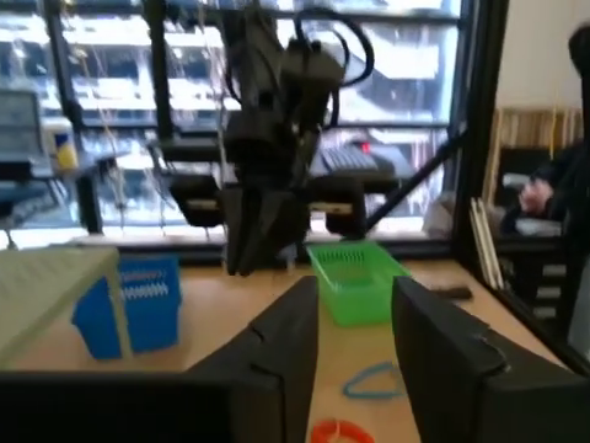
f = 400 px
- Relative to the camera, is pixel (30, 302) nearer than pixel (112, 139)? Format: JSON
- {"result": true}
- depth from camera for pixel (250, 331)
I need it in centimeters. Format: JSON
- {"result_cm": 7.3}
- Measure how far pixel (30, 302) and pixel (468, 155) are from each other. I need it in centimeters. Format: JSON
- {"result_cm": 63.8}
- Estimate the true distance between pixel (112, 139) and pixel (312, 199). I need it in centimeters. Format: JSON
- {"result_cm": 304.5}
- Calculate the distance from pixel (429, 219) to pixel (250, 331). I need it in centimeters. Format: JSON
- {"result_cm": 73.7}
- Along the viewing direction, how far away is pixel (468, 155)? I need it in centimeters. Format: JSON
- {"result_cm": 66.5}
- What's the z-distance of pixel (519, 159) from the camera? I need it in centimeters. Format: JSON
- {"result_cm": 302.5}
